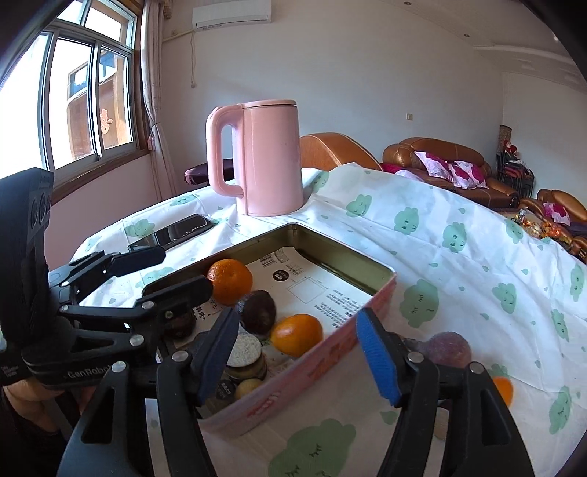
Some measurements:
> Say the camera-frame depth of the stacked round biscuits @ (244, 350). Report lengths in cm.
14.7
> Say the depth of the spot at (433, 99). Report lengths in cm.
207.0
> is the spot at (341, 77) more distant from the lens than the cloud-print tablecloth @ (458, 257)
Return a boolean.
true
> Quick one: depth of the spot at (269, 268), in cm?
27.0
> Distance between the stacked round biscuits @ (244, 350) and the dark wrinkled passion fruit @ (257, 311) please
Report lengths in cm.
4.4
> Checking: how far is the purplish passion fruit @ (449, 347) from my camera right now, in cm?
11.7
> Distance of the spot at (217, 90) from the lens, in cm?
171.9
